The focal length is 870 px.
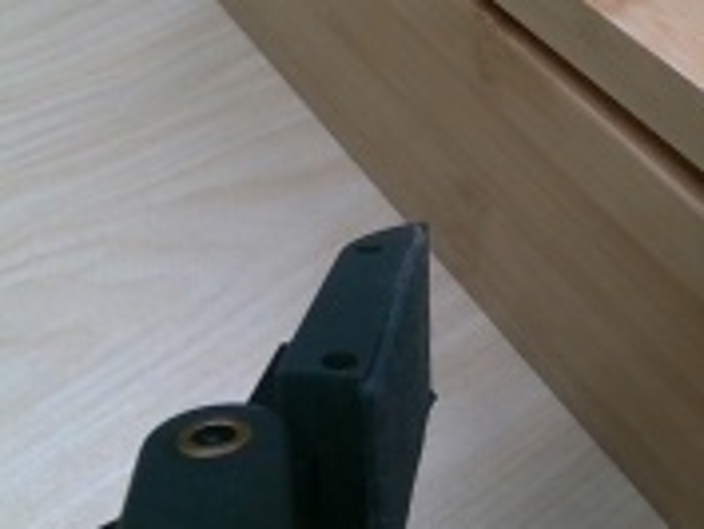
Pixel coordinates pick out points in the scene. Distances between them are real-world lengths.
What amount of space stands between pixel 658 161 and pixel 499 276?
0.07 m

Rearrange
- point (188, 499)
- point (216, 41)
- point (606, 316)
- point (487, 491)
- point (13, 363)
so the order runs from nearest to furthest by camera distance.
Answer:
point (188, 499), point (606, 316), point (487, 491), point (13, 363), point (216, 41)

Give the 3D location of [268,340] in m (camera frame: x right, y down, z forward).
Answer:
(-0.017, 0.016, 0.191)

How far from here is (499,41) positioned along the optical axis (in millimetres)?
134

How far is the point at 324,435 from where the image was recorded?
7.6 cm

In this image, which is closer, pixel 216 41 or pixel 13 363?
pixel 13 363

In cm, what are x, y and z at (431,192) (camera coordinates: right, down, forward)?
(1.8, -1.5, 18.7)

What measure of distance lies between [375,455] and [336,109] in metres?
0.15

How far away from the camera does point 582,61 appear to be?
0.12 metres

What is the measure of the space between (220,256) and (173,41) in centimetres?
8.2

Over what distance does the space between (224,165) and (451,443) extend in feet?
0.31

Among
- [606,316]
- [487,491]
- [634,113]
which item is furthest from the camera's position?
[487,491]

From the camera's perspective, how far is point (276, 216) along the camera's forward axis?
0.699ft

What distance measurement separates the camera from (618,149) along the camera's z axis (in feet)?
0.39

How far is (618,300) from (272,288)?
8.8 cm

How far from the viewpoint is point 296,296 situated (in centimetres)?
19.8

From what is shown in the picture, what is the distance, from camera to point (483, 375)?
0.593ft

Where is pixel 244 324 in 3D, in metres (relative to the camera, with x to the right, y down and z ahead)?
(-0.022, 0.013, 0.195)

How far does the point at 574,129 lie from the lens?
0.12 metres

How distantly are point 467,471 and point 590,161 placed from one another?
0.07m

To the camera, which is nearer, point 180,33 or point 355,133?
point 355,133

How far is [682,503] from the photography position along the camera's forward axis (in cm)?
14.7

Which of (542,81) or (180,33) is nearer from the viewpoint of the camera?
(542,81)
